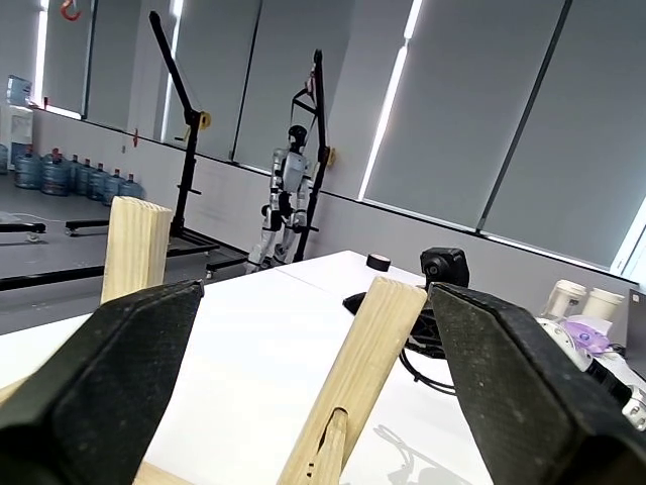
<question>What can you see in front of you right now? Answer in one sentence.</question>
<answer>Between my two dark gripper fingers I see pieces of light wood on a white table, with a humanoid robot hanging from a black stand and blue water bottles in the room behind.</answer>
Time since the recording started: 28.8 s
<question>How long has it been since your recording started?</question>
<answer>28.8 seconds</answer>
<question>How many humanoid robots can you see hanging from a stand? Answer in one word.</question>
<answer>One</answer>
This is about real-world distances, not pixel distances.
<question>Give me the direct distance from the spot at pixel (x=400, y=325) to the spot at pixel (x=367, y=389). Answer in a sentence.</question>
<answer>The 3D distance between the spot at pixel (x=400, y=325) and the spot at pixel (x=367, y=389) comes to 4 cm.</answer>
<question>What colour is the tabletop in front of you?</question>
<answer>White</answer>
